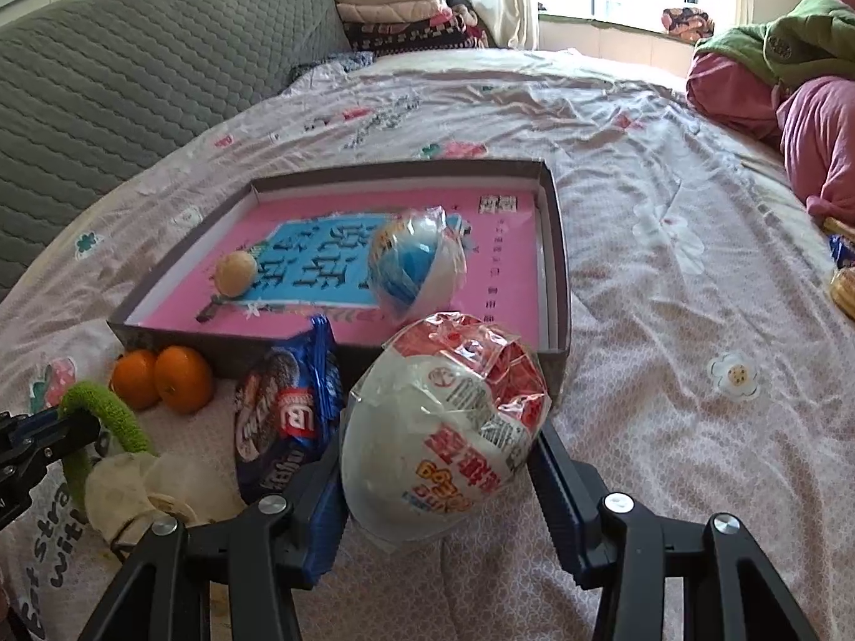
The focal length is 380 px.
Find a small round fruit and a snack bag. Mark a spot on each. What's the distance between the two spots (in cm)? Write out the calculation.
Small round fruit: at (182, 374), depth ~ 16.8 cm
Snack bag: at (445, 416), depth ~ 8.4 cm
Offset across the image ~ 14.1 cm
Depth offset = 16.8 - 8.4 = 8.4 cm
Distance = sqrt(offset across the image**2 + depth offset**2) = sqrt(14.1**2 + 8.4**2) = 16.4 cm
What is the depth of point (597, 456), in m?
0.15
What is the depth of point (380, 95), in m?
0.64
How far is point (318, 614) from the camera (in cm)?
10.9
